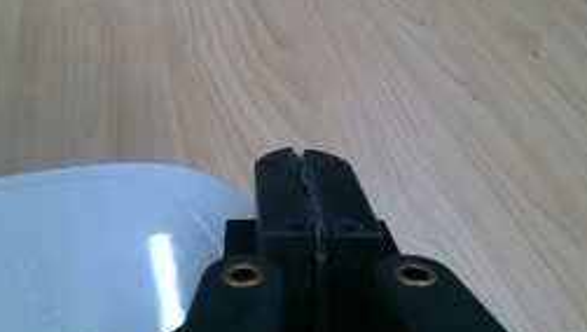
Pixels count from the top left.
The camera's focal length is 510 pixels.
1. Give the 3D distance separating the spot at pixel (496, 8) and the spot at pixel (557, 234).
194 mm
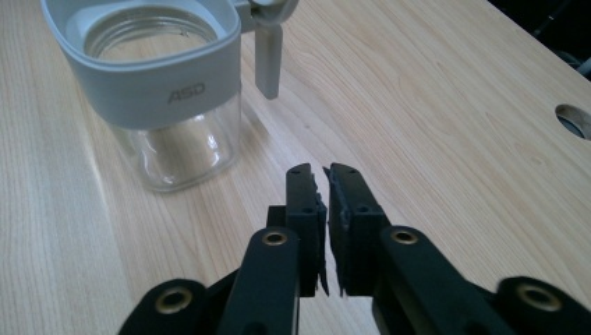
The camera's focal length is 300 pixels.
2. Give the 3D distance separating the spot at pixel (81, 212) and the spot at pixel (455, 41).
404 mm
